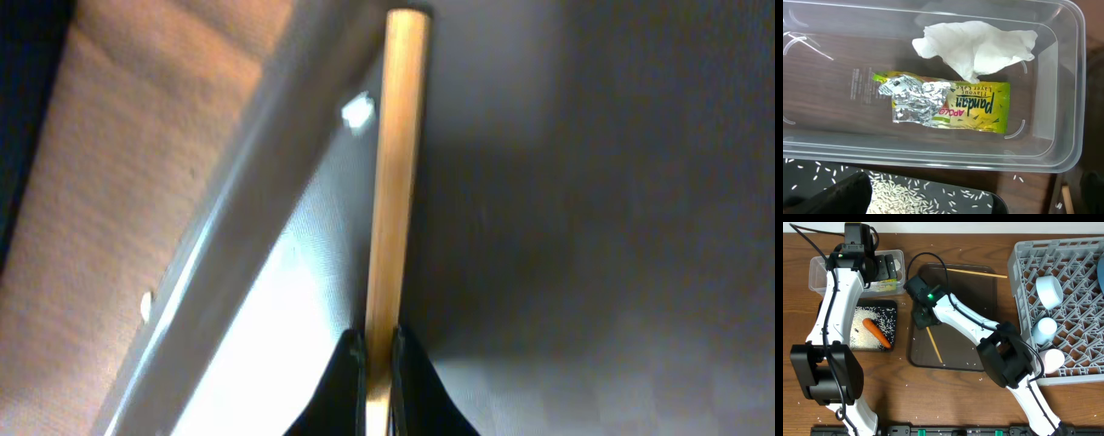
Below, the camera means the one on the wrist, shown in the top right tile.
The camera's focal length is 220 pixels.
The crumpled white tissue near (975, 48) and the green-yellow foil wrapper near (946, 105): which of them is farther from the lens?
Answer:
The green-yellow foil wrapper.
Measure longest side of the green-yellow foil wrapper near (946, 105).
Answer:
Approximately 4.8 inches.
Roughly how far is the crumpled white tissue near (975, 48) from the green-yellow foil wrapper near (946, 105) in the actual scene?
Answer:
Approximately 2.7 inches.
